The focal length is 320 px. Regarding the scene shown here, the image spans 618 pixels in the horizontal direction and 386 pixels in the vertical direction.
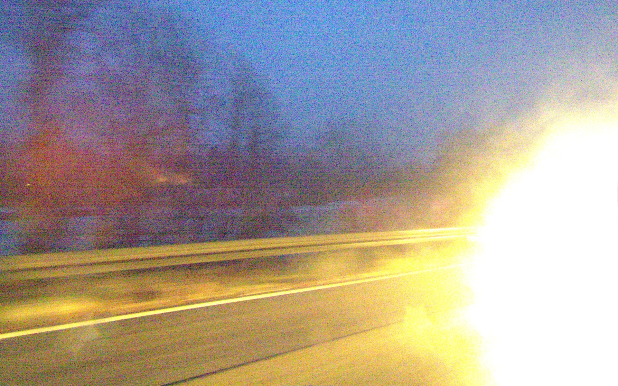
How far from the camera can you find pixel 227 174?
30.0m

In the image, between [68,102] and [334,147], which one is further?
[334,147]

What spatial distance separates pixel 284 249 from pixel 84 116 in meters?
17.0

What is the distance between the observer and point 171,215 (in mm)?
21206

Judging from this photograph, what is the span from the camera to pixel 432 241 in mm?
9596

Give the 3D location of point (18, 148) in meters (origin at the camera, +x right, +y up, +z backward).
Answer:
(-17.06, 2.65, -18.46)

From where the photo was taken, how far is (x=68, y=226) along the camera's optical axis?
59.8 feet

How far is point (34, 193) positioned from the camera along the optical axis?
18.9 m

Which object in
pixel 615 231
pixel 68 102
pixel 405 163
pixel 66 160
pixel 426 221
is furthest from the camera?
pixel 405 163

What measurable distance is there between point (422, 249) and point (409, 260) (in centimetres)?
188

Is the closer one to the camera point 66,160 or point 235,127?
point 66,160

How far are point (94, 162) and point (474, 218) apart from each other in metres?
21.2

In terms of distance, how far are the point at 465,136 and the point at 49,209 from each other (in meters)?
51.6

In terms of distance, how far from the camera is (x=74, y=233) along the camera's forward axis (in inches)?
731

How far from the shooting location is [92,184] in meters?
18.6

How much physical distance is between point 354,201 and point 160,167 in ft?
60.2

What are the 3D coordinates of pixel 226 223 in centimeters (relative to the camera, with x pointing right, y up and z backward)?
(-809, -254, -3012)

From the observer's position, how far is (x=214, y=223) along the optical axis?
3416cm

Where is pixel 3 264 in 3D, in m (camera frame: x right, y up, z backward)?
(-38.81, -8.39, -39.88)

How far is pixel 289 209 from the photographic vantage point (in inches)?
1632

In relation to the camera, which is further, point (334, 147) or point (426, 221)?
point (334, 147)

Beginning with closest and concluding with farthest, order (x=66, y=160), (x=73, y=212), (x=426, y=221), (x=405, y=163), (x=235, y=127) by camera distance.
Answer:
(x=426, y=221) → (x=66, y=160) → (x=73, y=212) → (x=235, y=127) → (x=405, y=163)

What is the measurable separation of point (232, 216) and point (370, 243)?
26568mm
